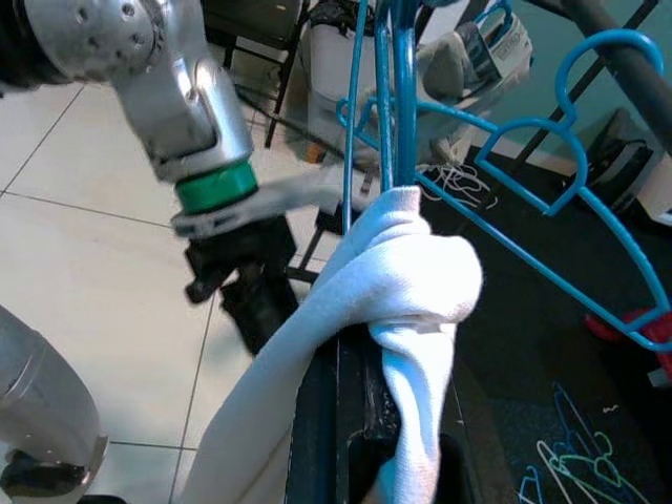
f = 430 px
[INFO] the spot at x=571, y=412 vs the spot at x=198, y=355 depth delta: 18.5 cm
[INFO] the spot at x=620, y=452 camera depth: 114.9 cm
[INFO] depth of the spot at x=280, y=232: 28.3 cm
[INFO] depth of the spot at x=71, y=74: 23.5 cm
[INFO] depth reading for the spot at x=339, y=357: 7.4 cm
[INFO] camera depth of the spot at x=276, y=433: 10.5 cm
